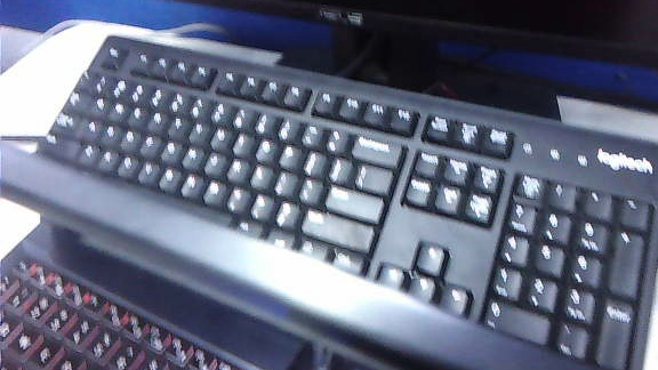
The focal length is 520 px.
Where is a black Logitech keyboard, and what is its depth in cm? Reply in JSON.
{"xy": [366, 176], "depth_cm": 32.9}
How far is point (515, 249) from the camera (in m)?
0.295
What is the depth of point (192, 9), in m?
0.519
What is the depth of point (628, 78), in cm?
41.6
